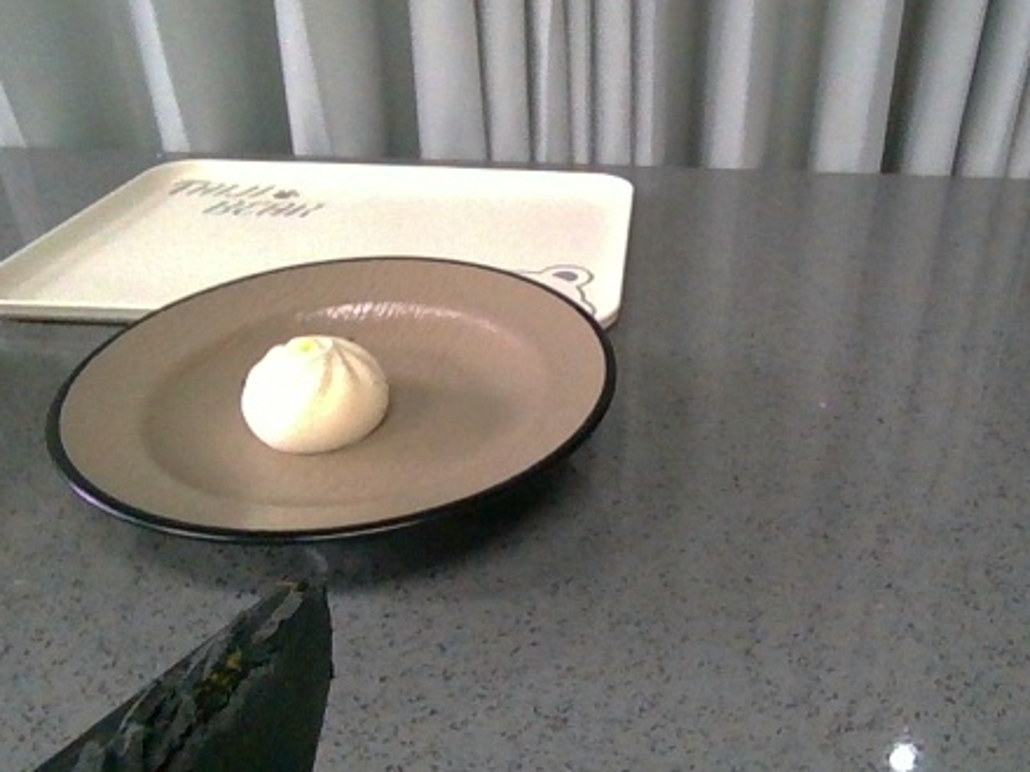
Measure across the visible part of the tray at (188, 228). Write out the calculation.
True size ~ 38.4 cm
Opposite edges: (36, 240), (626, 243)
Size in pixels = sqrt((626 - 36)**2 + (243 - 240)**2) = 590 px
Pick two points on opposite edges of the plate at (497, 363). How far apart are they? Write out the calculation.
True size ~ 21.9 cm
Opposite edges: (48, 428), (614, 371)
Size in pixels = sqrt((614 - 48)**2 + (428 - 371)**2) = 569 px
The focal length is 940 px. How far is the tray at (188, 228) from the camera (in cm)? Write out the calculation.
Distance = focal length * true size / size in pixels = 940 * 38.4 / 590 = 61.2 cm
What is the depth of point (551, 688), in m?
0.30
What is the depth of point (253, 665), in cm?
8.1
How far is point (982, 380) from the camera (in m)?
0.49
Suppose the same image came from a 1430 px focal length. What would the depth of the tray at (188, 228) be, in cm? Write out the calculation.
Distance = focal length * true size / size in pixels = 1430 * 38.4 / 590 = 93.1 cm
